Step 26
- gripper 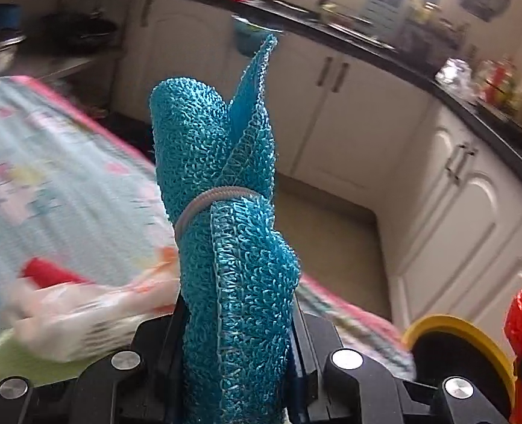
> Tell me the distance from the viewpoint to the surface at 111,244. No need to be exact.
About 0.34 meters.
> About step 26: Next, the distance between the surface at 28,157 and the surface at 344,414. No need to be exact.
They're about 0.45 meters apart.
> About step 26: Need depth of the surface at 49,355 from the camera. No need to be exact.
I'd estimate 0.17 meters.
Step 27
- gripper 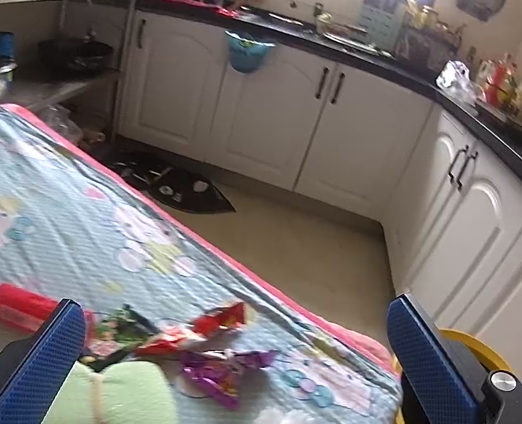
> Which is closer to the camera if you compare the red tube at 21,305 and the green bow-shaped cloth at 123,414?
I'd say the green bow-shaped cloth.
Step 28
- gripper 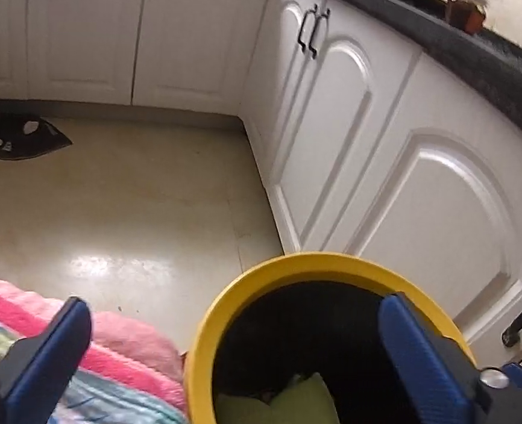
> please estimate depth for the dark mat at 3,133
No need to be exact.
About 1.09 meters.
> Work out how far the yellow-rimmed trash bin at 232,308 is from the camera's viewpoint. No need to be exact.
That's 0.29 meters.
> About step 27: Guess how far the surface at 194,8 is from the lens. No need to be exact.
1.27 meters or so.
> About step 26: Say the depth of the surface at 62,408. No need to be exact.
Close to 0.06 meters.
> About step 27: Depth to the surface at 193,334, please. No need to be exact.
Roughly 0.30 meters.
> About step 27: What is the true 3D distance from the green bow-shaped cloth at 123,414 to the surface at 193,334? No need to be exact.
About 0.11 meters, straight-line.
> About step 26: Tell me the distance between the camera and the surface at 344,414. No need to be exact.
Roughly 0.07 meters from the viewpoint.
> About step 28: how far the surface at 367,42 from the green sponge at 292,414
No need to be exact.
My estimate is 0.60 meters.
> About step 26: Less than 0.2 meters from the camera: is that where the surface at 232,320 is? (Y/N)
Y.
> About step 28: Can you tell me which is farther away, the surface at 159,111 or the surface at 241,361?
It's the surface at 159,111.
